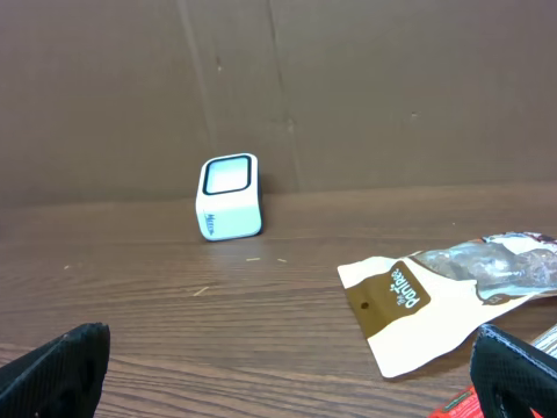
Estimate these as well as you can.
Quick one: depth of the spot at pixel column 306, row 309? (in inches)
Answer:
I'd estimate 15.2 inches.
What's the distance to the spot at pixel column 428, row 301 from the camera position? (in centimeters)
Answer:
The camera is 32.5 centimeters from the spot at pixel column 428, row 301.
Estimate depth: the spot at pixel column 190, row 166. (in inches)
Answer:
I'd say 28.3 inches.
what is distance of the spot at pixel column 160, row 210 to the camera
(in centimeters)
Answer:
Roughly 69.9 centimeters.
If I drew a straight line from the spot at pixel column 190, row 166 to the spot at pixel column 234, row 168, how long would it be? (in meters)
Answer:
I get 0.170 meters.
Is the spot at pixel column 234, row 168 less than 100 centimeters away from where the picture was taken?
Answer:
yep
